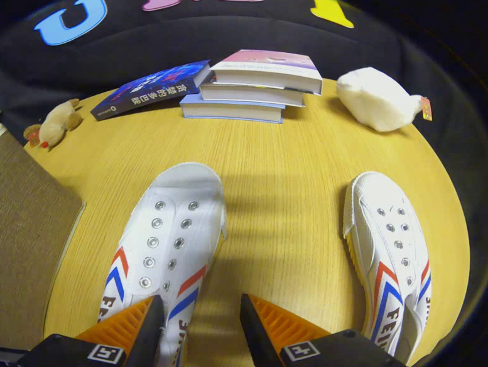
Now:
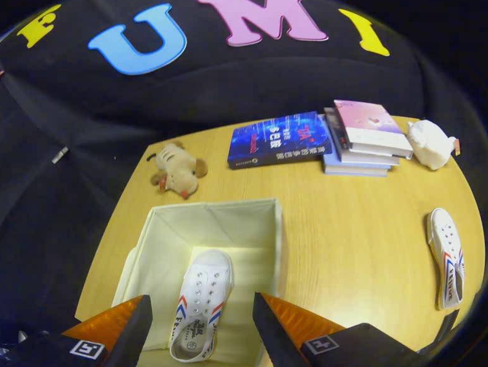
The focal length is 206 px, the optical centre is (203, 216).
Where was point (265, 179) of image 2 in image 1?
[117, 126]
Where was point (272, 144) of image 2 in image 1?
[133, 89]
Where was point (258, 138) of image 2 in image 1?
[130, 87]
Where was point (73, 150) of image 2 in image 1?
[5, 112]
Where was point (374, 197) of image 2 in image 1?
[242, 144]
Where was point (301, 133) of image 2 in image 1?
[169, 76]
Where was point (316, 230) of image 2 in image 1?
[127, 182]
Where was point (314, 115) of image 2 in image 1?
[204, 62]
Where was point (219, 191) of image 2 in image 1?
[73, 143]
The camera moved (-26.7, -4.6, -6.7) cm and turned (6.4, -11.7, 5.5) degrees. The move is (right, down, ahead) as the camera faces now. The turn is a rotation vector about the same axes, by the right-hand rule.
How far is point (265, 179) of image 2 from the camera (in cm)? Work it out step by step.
Match in image 1: (117, 126)
Lens distortion: too large to triangulate
Estimated depth: about 47.6 cm
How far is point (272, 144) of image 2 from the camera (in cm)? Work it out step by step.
Match in image 1: (133, 89)
Lens distortion: too large to triangulate
Estimated depth: about 45.9 cm
